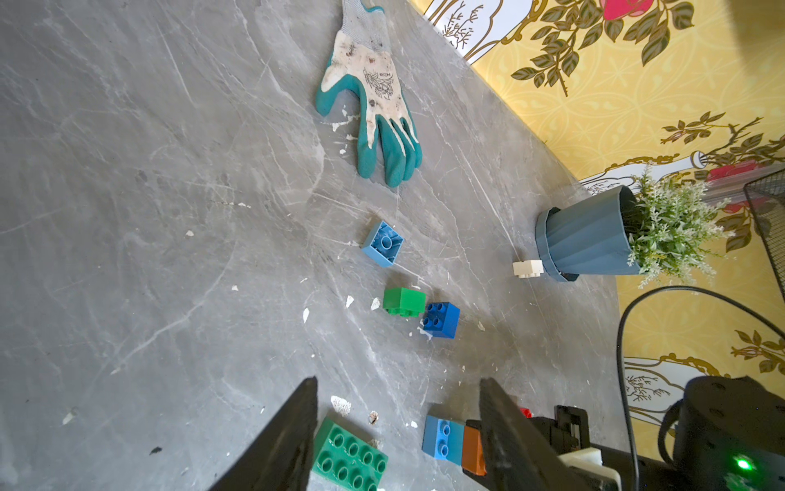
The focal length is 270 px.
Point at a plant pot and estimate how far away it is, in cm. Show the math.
Location: (582, 237)
Edge pixels: (583, 200), (591, 273)
Apparent span = √((591 − 583)² + (273 − 200)²) = 73 px
Actual span ≈ 11.6 cm
Depth = focal length × actual span / apparent span = 270 × 11.6 / 73 = 42.9 cm
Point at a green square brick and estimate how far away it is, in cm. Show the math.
Location: (404, 302)
Edge pixels: (384, 299), (425, 305)
Apparent span = √((425 − 384)² + (305 − 299)²) = 41 px
Actual span ≈ 4.2 cm
Depth = focal length × actual span / apparent span = 270 × 4.2 / 41 = 27.7 cm
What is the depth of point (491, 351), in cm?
37.1
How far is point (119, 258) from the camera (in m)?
0.180
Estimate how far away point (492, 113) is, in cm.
50.1
